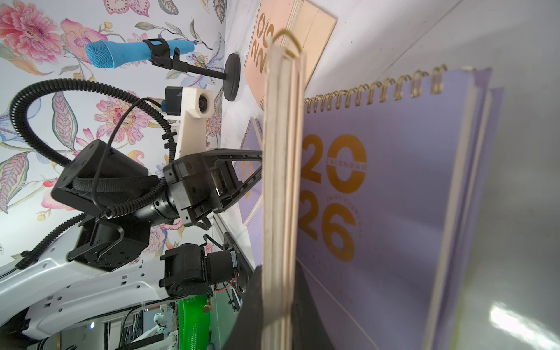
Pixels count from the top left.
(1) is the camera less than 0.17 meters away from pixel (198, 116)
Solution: no
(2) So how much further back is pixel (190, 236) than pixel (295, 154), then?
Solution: by 0.669 meters
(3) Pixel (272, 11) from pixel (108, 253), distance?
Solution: Best guess: 0.377 meters.
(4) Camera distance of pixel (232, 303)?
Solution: Roughly 0.488 meters from the viewpoint.
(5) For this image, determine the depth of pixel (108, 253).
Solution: Estimated at 0.234 meters.
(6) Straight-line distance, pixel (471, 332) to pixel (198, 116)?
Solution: Straight line: 0.265 meters.
